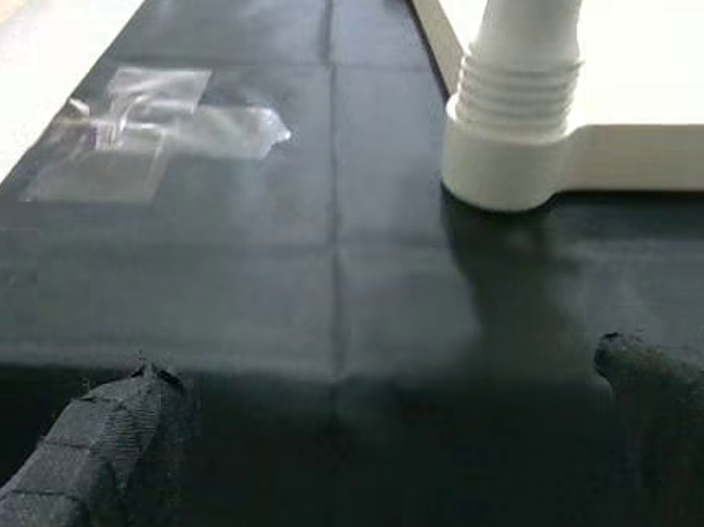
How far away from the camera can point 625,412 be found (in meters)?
0.10

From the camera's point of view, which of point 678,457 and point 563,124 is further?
point 563,124

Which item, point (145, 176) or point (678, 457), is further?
point (145, 176)

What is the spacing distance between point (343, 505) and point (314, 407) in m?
0.04

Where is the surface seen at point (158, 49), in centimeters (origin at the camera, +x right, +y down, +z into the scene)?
(-12.1, -13.3, 42.2)

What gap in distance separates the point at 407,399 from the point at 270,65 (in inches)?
10.39

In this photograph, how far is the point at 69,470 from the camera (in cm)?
6.8

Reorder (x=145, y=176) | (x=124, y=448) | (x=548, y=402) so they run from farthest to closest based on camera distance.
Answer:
(x=145, y=176) > (x=548, y=402) > (x=124, y=448)

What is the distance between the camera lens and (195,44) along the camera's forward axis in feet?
1.42

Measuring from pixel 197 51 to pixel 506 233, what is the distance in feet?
0.83

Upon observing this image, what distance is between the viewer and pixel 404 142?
32.8 cm

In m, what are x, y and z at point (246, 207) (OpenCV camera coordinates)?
(-0.045, -0.023, 0.281)

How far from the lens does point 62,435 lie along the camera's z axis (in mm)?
75

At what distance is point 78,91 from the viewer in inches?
14.45

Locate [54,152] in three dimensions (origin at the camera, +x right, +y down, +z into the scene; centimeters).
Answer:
(-14.0, -5.2, 31.4)

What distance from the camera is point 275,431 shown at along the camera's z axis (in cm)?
20.8

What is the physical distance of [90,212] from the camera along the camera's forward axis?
10.77 inches

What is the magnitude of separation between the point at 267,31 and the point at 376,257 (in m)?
0.26

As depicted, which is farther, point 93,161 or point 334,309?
point 93,161

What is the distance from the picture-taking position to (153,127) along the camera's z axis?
1.101 feet

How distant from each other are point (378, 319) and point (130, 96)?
0.714ft

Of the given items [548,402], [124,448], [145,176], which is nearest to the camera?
[124,448]

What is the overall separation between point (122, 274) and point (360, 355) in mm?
94
